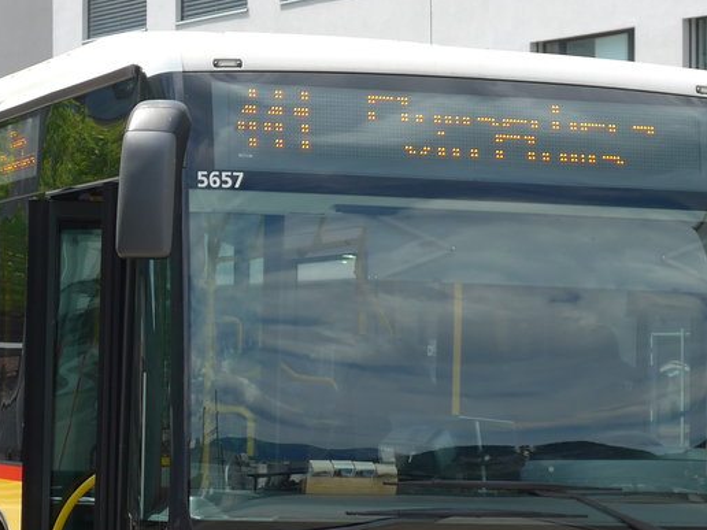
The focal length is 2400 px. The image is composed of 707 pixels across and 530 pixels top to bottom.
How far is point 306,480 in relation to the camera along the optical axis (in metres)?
8.38

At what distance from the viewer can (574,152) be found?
29.2ft

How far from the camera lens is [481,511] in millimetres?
8443

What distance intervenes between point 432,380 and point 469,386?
136 millimetres

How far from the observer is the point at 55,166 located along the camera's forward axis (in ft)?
32.0

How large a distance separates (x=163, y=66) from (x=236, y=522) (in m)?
1.66

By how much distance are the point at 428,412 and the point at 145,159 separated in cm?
135

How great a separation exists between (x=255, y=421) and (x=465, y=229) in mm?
1058

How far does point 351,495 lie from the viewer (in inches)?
331

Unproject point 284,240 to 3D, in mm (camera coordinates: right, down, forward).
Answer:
(-245, -87, 8546)

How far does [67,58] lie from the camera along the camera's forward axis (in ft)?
32.4

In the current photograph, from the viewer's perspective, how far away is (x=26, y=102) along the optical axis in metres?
10.3

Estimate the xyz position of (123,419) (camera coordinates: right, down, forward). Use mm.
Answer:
(-819, 553, 8597)

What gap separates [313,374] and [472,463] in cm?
65

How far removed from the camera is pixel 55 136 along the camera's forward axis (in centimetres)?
978

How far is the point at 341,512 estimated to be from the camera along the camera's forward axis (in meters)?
8.37

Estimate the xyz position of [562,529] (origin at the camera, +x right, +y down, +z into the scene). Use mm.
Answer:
(744, 942, 8506)

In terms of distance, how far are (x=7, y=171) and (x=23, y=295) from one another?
29.5 inches
